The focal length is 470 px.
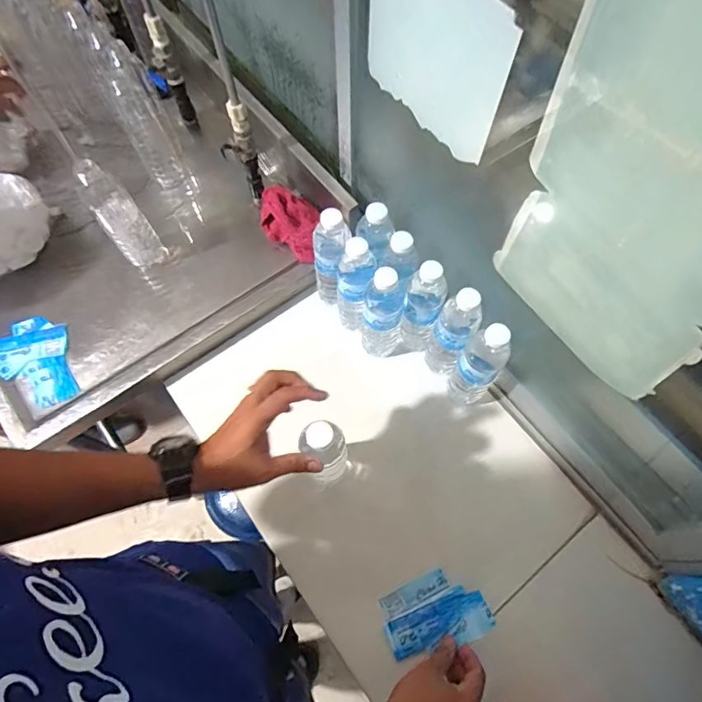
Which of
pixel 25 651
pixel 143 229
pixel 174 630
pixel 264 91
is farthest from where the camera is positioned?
pixel 264 91

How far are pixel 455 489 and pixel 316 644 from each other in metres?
0.856

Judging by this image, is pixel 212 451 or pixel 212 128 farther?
pixel 212 128

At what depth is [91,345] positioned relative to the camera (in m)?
0.752

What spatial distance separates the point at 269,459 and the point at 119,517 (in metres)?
0.990

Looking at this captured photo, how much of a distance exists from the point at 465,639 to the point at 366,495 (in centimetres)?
22.9

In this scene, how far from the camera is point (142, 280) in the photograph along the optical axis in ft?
2.623

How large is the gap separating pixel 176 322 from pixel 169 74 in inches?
17.19

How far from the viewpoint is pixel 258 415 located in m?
0.504

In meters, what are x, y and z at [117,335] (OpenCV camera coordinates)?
(-0.367, -0.023, 0.756)

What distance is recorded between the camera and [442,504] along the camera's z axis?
706mm

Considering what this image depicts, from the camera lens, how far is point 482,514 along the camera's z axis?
696 mm

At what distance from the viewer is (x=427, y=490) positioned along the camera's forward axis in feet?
2.342

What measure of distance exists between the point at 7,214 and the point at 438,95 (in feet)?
2.327

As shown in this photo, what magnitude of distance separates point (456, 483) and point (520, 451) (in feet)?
0.360

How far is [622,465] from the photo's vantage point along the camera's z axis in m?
0.713

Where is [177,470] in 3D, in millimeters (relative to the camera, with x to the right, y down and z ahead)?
(-177, 123, 487)

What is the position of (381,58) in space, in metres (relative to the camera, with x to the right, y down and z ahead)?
(0.038, -0.346, 0.558)

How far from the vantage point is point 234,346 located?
79.5 centimetres

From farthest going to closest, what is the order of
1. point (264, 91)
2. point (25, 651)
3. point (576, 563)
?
point (264, 91)
point (576, 563)
point (25, 651)

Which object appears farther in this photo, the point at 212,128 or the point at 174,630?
the point at 212,128

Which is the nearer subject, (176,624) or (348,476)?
(176,624)

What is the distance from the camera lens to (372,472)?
0.719 meters
